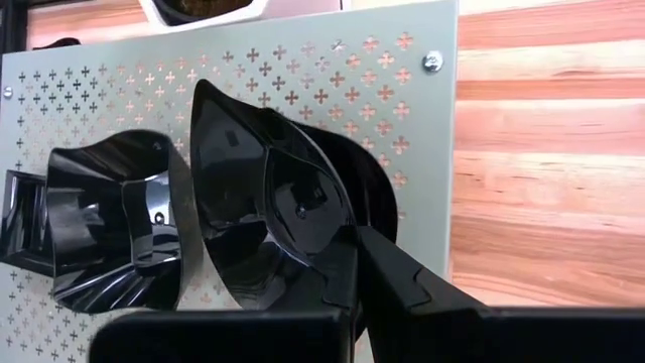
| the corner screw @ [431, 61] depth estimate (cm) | 14.4 |
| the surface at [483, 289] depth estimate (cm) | 27.4 |
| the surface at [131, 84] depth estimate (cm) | 20.3 |
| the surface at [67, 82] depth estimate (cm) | 22.1 |
